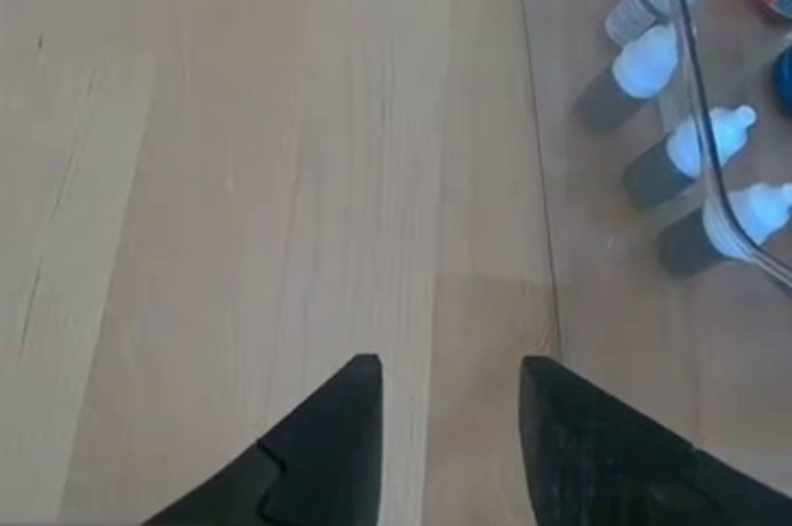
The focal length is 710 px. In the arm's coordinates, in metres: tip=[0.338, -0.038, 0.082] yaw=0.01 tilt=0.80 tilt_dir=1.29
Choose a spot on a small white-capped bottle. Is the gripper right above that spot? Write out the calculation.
Small white-capped bottle: pixel (632, 79)
Spot straight below the gripper: (325, 476)
Error right in the picture: about 0.088 m
Error up in the picture: about 0.122 m
Picture right, in the arm's axes = (cos(yaw), sin(yaw)) = (cos(0.01), sin(0.01)) = (1.000, 0.010)
Picture up, in the arm's axes = (-sin(yaw), cos(yaw)) = (-0.010, 1.000)
Move = error right * picture right + error up * picture up = 0.088 * (1.000, 0.010) + 0.122 * (-0.010, 1.000) = (0.087, 0.123) m
Target = tip + move = (0.338, -0.038) + (0.087, 0.123) = (0.425, 0.085) m
Distance to move = sqrt(0.087^2 + 0.123^2) = 0.151 m
Lined up (within 0.02 m)? 0.151 >= 0.02, so no
